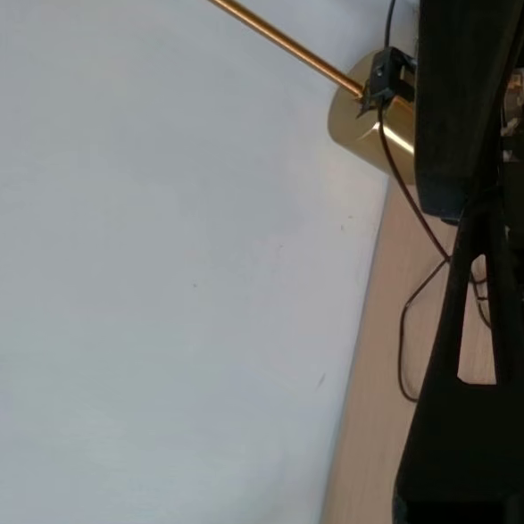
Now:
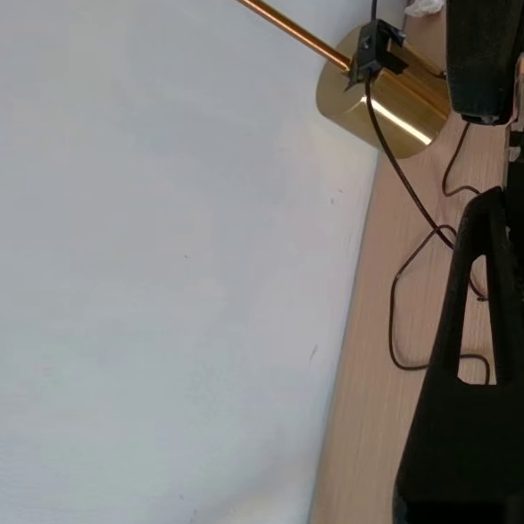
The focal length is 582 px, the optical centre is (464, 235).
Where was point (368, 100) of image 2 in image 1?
[380, 127]
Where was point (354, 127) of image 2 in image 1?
[366, 153]
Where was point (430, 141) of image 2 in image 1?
hidden
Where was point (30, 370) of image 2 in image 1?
[35, 403]
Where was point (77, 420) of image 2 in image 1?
[81, 455]
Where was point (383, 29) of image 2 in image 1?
[396, 57]
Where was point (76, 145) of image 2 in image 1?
[87, 173]
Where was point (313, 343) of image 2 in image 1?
[321, 372]
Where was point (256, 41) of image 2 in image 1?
[269, 67]
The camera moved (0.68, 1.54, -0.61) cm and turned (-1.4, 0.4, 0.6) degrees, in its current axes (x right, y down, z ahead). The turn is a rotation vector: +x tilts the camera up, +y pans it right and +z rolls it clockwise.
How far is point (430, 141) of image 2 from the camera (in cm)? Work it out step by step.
In image 1: hidden, so can't triangulate
Estimated depth ≈ 65.9 cm
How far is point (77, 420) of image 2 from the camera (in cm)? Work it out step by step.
In image 1: (81, 455)
Lens distortion: small
With the camera's turn undone = (81, 455) rotated by (1.4, -0.4, -0.6) degrees = (81, 444)
Parallax in y = 444 - 420 = 24 px
Pixels from centre = 444 - 235 = 209 px
Depth = (focal length × move down - pixels from centre × move ahead) / parallax = (582 × 1.54 - 209 × (-0.61)) / 24 = (896.28 - (-127.49)) / 24 = 1023.77 / 24 = 42.7 cm
